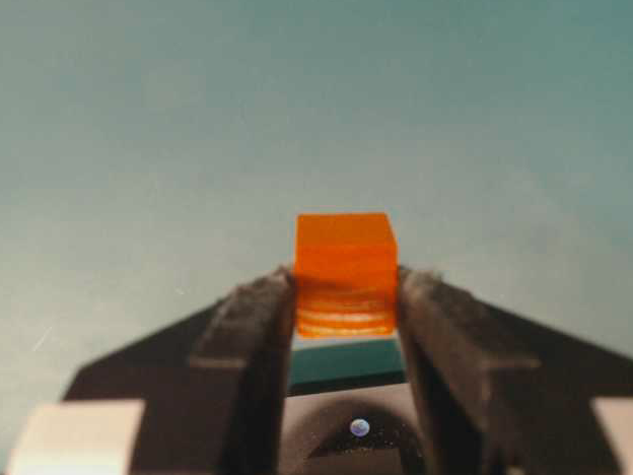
The camera's distance to the spot at pixel (272,255) comes out to 32.1 cm.
Relative to the camera, the spot at pixel (112,262) sits at a depth of 32.2 cm.
A straight line from the spot at pixel (418,291) to the spot at pixel (278,144) would be 18.7 cm long.
From where the picture was taken, the spot at pixel (414,312) is about 12.9 cm away.
The straight-line distance between the spot at pixel (112,262) and the spot at pixel (578,231) is 22.7 cm.
The 3D distance between the spot at pixel (414,312) and the spot at pixel (272,255) comes to 19.7 cm.
The range from the camera to the spot at pixel (418,291) is 12.8 cm.
